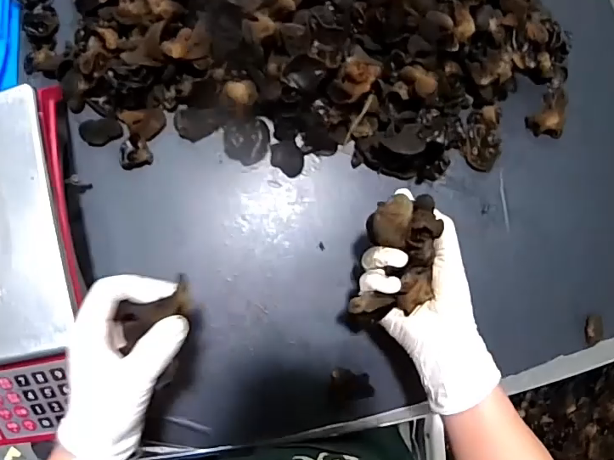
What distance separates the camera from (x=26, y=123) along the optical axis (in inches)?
14.27

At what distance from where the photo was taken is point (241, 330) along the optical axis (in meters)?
0.468

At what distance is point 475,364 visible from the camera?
37.8cm

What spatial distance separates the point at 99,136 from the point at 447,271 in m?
0.344

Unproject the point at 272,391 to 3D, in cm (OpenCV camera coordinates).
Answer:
(-3.0, 15.0, 46.9)

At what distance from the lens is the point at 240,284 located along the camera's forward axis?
1.549 ft

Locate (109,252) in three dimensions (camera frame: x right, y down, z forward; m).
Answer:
(-0.185, 0.021, 0.465)

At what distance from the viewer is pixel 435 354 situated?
380mm

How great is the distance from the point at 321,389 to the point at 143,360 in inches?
8.81

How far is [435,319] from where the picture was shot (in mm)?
382

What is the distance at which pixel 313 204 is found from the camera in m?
0.485

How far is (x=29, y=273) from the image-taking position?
35.7 centimetres

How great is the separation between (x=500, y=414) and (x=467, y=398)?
30 mm

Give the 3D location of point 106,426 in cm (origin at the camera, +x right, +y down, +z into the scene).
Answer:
(-12.1, 12.3, 28.9)

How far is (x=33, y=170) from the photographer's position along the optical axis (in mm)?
361

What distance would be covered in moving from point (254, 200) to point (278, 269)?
0.068 metres
